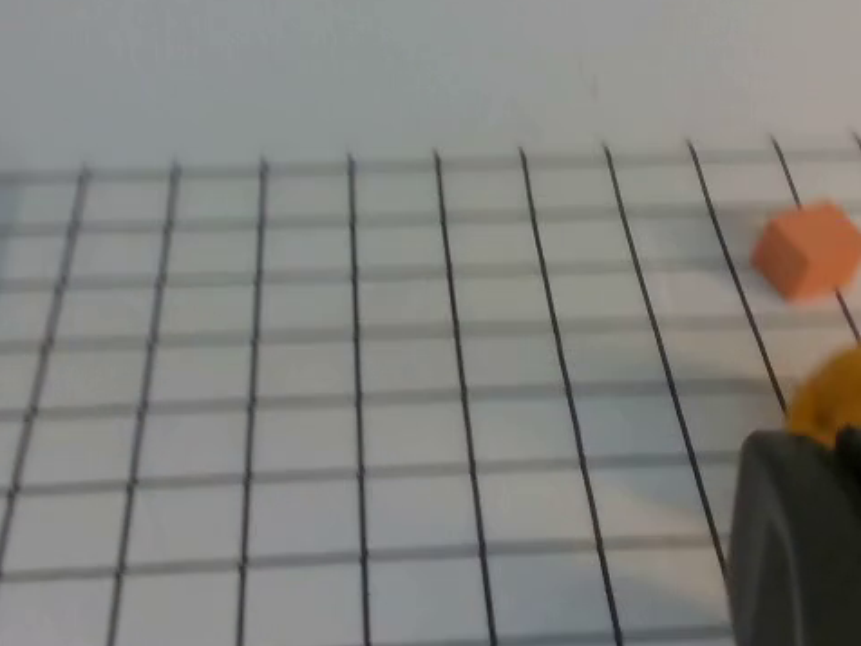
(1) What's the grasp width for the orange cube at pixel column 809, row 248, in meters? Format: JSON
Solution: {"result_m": 0.054}
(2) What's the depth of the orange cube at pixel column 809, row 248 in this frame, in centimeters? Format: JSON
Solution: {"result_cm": 56.4}
